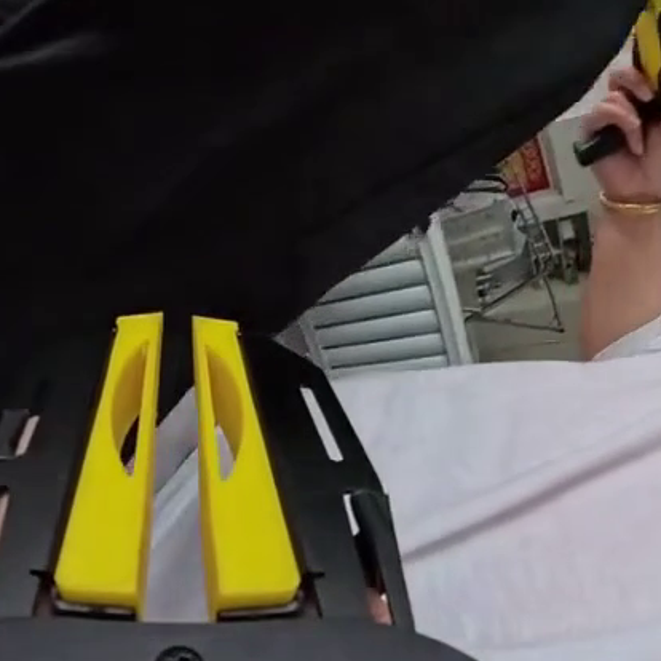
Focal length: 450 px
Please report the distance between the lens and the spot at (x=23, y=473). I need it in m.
about 0.064 meters
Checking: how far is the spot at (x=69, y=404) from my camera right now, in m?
about 0.080 meters
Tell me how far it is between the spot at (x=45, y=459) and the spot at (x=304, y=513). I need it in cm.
about 4.8 centimeters
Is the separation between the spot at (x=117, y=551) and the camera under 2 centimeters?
no
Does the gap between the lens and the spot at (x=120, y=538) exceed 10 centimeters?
no
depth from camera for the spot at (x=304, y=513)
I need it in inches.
about 3.0 inches
